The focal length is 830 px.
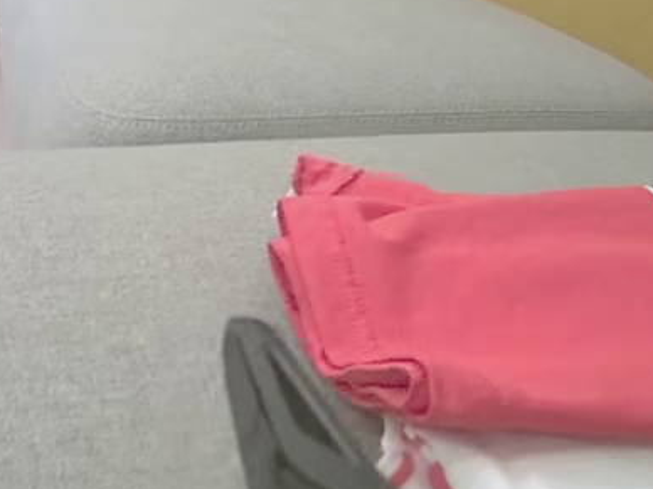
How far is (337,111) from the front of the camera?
2.212 feet

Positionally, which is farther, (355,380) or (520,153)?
(520,153)

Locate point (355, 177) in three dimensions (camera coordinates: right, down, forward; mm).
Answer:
(10, -26, 334)

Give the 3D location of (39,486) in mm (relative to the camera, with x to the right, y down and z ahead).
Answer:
(-74, 65, 206)

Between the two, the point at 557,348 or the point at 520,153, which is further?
the point at 520,153

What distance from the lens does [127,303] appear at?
287 mm

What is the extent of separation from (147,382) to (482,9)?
80.6 centimetres

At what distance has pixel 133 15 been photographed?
2.599ft

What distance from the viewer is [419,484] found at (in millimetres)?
216

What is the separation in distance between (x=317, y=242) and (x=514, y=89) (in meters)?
0.505

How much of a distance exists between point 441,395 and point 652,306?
103 mm

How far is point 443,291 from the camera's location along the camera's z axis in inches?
10.93

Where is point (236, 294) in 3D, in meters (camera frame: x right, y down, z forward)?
(-0.032, 0.018, 0.303)

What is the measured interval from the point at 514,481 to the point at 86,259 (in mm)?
174

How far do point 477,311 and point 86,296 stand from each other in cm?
12.7

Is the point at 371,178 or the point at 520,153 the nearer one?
the point at 371,178

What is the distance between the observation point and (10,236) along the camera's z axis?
1.051 ft

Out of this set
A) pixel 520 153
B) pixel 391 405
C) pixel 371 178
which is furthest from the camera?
pixel 520 153

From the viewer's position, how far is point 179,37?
2.397 feet

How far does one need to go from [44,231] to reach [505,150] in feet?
0.903

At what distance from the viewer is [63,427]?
0.226 meters

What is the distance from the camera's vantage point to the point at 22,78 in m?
0.857

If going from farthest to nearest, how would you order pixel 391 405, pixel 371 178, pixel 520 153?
pixel 520 153 > pixel 371 178 > pixel 391 405
